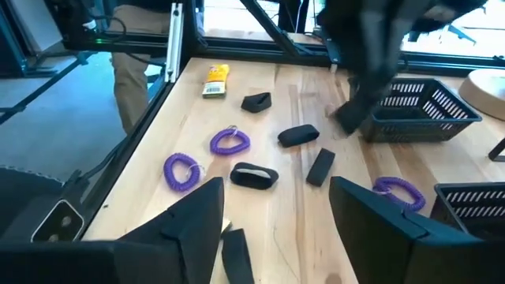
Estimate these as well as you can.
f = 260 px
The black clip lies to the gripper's left.
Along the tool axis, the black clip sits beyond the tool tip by 176 millimeters.
